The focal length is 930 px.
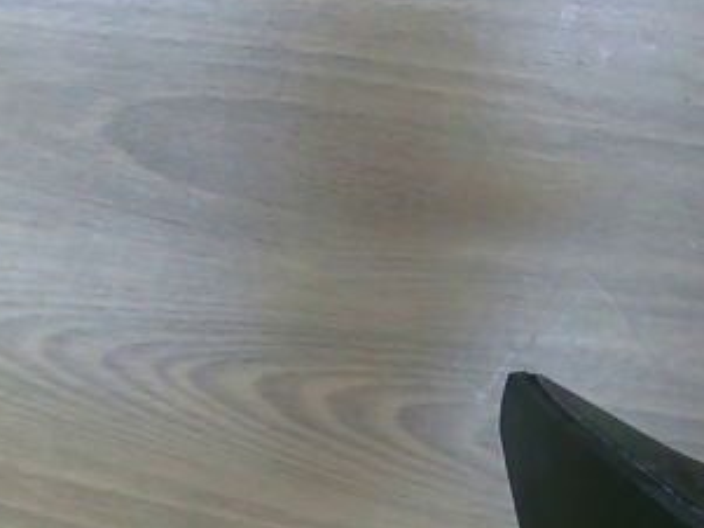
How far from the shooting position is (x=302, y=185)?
0.25m

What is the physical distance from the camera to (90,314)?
0.27 m

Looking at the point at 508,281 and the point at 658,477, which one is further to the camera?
the point at 508,281

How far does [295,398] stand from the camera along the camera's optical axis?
269mm

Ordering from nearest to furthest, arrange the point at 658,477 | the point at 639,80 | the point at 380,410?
the point at 658,477 → the point at 639,80 → the point at 380,410

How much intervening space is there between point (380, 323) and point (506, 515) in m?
0.07

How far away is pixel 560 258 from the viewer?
0.824ft

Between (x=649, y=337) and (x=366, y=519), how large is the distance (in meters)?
0.10

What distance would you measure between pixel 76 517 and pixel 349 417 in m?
0.10

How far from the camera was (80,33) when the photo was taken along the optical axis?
25.0cm

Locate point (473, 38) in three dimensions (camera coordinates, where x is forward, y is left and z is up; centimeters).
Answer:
(24.0, -3.0, 5.7)

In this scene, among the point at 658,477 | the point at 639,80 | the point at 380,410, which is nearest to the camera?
the point at 658,477

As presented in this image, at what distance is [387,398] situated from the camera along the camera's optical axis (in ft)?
0.87

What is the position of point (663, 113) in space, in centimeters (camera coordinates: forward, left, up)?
(24.0, -7.7, 3.8)

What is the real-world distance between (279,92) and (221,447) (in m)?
0.11

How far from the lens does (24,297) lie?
0.885 feet

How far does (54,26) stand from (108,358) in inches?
3.82

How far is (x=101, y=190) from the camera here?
0.26 m

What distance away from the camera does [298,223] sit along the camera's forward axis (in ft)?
0.84

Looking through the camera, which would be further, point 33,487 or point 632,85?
point 33,487

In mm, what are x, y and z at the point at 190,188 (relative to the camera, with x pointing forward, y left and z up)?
(257, 45, 21)

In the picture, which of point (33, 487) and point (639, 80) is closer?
point (639, 80)

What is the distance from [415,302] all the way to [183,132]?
0.08 meters
